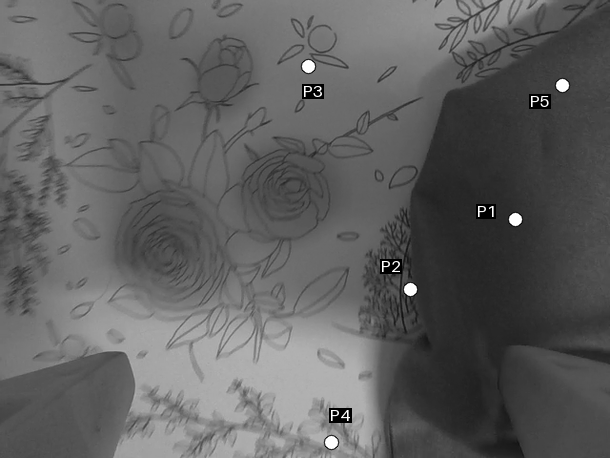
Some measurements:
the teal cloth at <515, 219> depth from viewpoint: 95 millimeters.
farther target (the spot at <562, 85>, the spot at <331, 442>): The spot at <331, 442>.
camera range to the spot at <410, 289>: 105 millimeters.
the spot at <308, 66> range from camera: 103 millimeters.
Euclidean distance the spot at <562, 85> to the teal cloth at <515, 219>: 34 millimeters.
